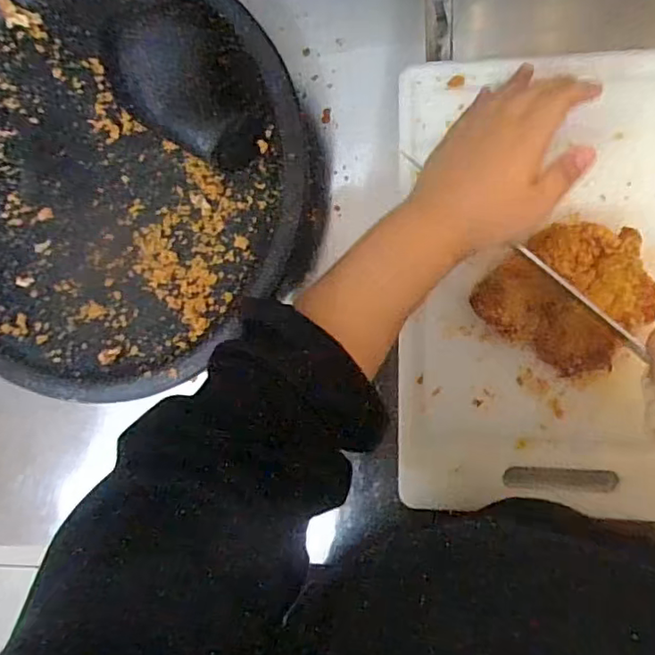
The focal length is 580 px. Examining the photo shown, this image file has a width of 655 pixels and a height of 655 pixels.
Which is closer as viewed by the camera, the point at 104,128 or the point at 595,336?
the point at 595,336

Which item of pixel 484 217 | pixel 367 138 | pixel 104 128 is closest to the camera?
pixel 484 217

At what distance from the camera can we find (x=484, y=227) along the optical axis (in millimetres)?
349

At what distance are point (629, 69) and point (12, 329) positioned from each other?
51.6cm

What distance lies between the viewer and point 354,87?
24.23 inches

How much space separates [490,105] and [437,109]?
63 mm

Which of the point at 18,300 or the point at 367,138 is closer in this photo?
the point at 18,300

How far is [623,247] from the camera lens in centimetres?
40.0

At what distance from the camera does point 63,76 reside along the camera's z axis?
45.5 centimetres

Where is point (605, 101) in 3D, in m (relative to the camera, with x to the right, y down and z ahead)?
(0.201, -0.164, 0.409)

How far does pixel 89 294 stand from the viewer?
46.8 cm

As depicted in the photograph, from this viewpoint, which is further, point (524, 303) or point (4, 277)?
point (4, 277)

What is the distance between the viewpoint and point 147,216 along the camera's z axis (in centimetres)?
45.4

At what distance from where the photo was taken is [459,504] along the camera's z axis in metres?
0.459

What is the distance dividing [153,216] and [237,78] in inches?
4.90

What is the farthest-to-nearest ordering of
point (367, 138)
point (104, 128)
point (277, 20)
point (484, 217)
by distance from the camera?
point (367, 138)
point (277, 20)
point (104, 128)
point (484, 217)

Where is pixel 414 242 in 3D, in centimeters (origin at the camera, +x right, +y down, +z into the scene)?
(5.2, -5.1, 34.1)

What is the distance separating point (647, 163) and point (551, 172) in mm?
125

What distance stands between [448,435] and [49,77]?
42.8 centimetres

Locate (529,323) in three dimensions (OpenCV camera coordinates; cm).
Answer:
(14.5, -0.3, 41.3)

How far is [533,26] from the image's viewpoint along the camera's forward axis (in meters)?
0.907

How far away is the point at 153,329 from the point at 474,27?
59.6 cm

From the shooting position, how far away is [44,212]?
0.474 metres
